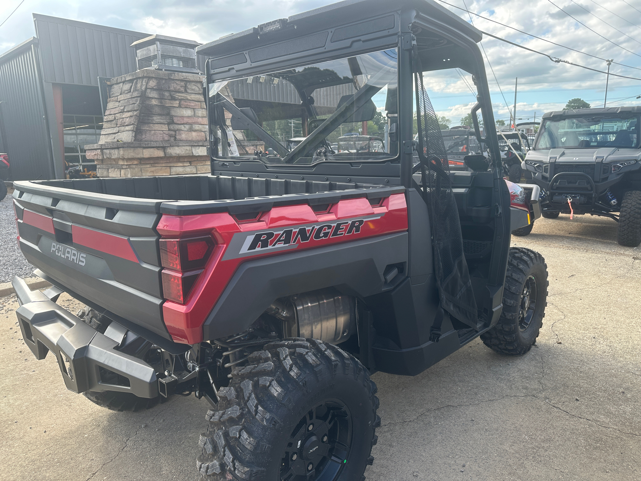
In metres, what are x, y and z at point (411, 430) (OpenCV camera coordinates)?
(0.57, 1.19, 2.84)

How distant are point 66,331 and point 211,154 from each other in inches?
75.3

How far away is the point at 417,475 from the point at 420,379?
1.05 m

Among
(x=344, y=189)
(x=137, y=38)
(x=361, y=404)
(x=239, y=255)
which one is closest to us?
(x=239, y=255)

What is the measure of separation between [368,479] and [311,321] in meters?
0.93

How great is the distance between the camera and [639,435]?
2.75m

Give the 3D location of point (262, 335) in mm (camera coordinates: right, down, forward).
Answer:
(-305, 497, 2375)

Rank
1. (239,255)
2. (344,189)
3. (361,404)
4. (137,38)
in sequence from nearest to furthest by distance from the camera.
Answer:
1. (239,255)
2. (361,404)
3. (344,189)
4. (137,38)

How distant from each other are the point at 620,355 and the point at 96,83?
14.8m

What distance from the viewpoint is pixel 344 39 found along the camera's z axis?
2.54 m

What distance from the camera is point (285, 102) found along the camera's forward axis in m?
3.11

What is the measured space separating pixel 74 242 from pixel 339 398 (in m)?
1.46

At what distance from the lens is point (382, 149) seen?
250cm

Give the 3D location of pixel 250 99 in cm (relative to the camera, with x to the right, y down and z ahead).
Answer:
(-51, -103, 332)

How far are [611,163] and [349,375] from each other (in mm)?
7866

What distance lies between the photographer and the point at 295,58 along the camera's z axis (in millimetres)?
2793

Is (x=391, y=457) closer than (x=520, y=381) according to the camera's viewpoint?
Yes

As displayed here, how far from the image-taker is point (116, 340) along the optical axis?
2.05 meters

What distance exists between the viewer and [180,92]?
30.1 feet

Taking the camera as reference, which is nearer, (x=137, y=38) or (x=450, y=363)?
(x=450, y=363)

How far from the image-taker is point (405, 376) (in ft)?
11.5

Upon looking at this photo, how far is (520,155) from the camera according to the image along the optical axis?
12.3 m

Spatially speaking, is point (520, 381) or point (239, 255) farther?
point (520, 381)
